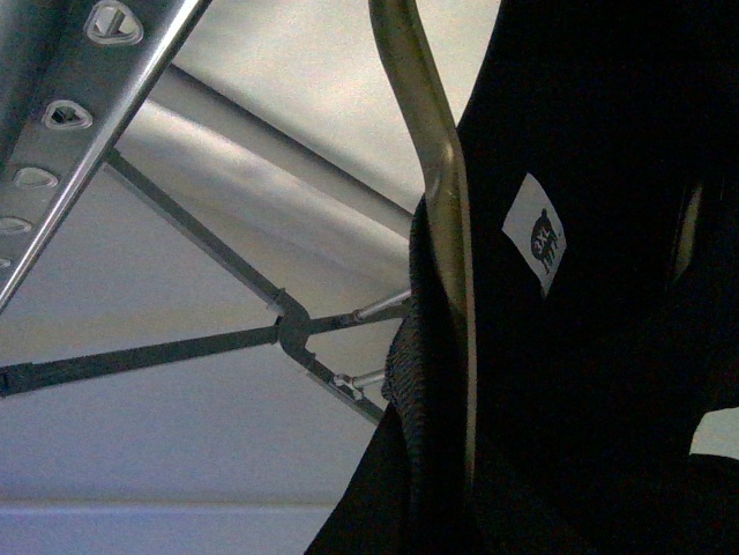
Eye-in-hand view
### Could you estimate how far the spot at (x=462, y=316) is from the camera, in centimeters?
It's about 7.2 cm away.

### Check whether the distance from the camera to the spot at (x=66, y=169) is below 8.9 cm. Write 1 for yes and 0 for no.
0

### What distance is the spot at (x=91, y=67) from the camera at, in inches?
I'd estimate 6.9 in.

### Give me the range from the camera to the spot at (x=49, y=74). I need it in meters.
I'd say 0.173 m.

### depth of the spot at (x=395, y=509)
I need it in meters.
The spot at (x=395, y=509) sits about 0.062 m away.

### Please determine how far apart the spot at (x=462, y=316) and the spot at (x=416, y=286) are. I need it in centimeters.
The distance is about 0.9 cm.

